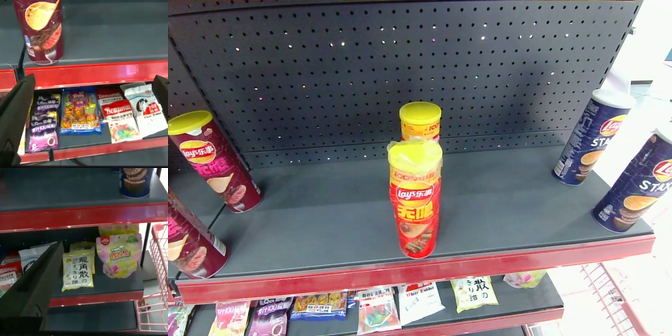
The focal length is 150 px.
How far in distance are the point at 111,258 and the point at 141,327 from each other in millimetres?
651

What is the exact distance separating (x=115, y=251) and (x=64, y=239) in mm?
331

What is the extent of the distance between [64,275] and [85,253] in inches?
5.45

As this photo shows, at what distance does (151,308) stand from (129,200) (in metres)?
1.020

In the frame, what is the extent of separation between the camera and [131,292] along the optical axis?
620 millimetres

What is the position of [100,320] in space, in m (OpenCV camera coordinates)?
(0.107, 0.443, 0.978)

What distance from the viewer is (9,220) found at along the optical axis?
1.077ft

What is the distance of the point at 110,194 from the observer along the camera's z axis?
31.0cm

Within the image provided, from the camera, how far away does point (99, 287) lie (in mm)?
652

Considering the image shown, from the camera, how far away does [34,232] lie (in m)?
0.806

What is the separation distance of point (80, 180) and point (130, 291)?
1.529ft

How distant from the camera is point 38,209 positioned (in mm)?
315

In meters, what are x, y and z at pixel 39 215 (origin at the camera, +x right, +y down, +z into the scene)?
(-0.086, -0.070, 0.316)

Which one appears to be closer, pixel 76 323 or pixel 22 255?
pixel 22 255

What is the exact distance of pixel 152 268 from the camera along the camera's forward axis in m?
1.248

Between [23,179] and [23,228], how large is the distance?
0.562 ft

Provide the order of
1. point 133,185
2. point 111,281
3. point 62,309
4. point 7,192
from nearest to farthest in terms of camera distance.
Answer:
point 133,185 → point 7,192 → point 111,281 → point 62,309

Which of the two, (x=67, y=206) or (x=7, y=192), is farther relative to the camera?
(x=7, y=192)

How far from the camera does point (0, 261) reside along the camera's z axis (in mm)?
806

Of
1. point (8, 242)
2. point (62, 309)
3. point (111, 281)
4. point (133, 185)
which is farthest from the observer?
point (62, 309)

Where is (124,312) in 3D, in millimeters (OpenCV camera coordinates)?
(268, 401, 990)

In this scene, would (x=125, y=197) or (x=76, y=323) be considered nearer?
(x=125, y=197)

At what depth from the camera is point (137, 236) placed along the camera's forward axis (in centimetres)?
55.5
